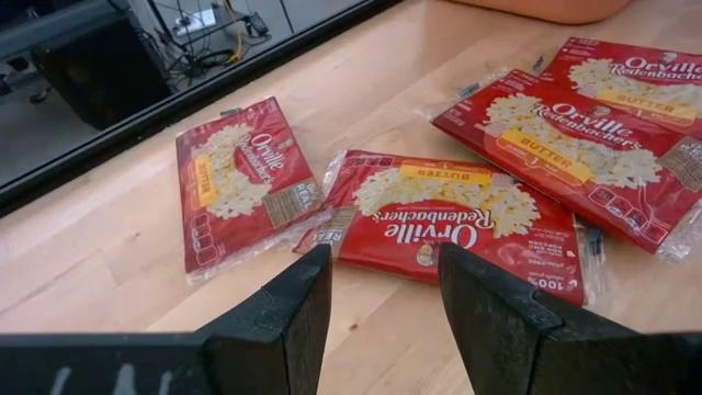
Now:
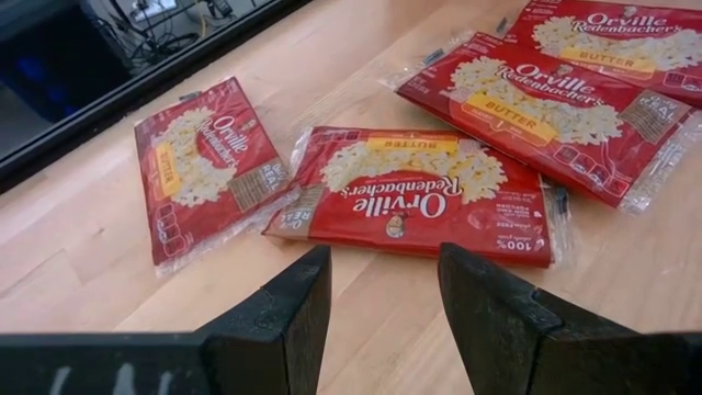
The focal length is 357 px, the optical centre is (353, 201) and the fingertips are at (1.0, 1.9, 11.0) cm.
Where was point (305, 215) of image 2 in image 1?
[336, 236]
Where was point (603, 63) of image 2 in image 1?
[641, 107]
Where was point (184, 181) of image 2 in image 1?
[220, 193]
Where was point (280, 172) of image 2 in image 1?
[313, 192]
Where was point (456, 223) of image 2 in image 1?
[487, 256]
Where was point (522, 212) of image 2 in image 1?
[555, 250]
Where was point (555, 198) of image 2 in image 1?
[589, 239]
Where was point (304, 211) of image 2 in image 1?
[335, 232]
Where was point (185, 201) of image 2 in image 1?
[220, 213]
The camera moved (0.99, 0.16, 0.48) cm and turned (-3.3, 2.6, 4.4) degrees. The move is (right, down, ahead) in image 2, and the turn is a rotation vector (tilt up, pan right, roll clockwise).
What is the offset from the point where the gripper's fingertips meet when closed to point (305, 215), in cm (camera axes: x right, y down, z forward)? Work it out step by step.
In image 1: (336, 236)
Lens distortion: small
Corrected for the turn = (336, 236) rotated by (3.3, -2.6, -4.4) degrees = (322, 217)
Parallax in x = 322 - 305 = 17 px
Pixels from centre = 322 - 353 = -31 px
Depth = (focal length × move right - pixels from centre × move ahead) / parallax = (357 × 0.99 - (-31) × 0.48) / 17 = (353.43 - (-14.88)) / 17 = 368.31 / 17 = 21.7 cm
Right of the camera = (x - centre x) × depth / focal length = (305 - 353) × 21.7 / 357 = -2.9 cm
Down from the camera = (y - centre y) × depth / focal length = (215 - 201) × 21.7 / 357 = 0.9 cm
From the fingertips = (right, down, depth) - fingertips = (-2.9, 0.9, 21.7) - (1.0, 1.9, 11.0) = (-3.9, -1.0, 10.7) cm
Is that point where the fingertips would close? no
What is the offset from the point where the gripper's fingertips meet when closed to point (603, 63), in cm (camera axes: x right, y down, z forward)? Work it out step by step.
In image 1: (641, 107)
Lens distortion: small, but the parallax is too slight for a reliable depth
Estimated depth ≈ 25.7 cm
Right of the camera ≈ 18.3 cm
Down from the camera ≈ -10.1 cm
From the fingertips = (right, down, depth) - fingertips = (18.3, -10.1, 25.7) - (1.0, 1.9, 11.0) = (17.3, -12.0, 14.7) cm
Is that point where the fingertips would close? no
